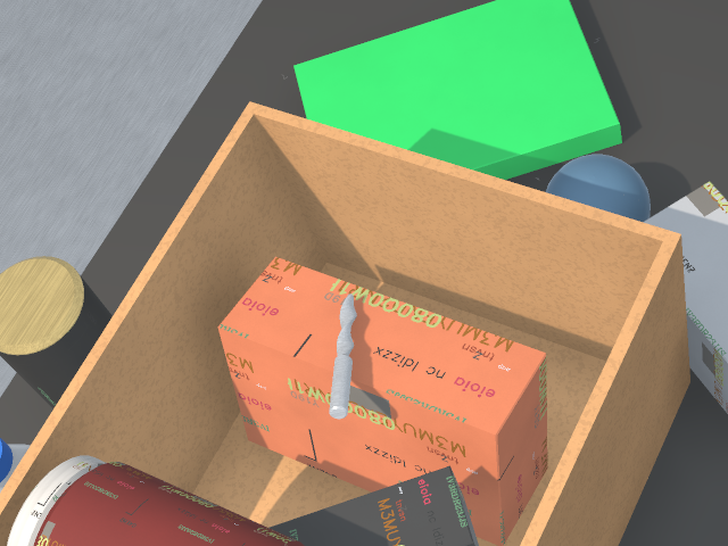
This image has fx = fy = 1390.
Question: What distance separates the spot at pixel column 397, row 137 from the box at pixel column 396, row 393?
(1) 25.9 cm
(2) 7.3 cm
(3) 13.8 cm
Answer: (1)

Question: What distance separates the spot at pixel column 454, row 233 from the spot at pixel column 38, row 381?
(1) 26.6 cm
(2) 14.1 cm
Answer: (1)

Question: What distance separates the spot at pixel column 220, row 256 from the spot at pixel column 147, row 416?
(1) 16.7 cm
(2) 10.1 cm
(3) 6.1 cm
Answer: (2)

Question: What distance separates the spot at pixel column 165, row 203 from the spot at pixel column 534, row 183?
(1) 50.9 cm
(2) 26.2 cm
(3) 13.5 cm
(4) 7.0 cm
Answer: (2)

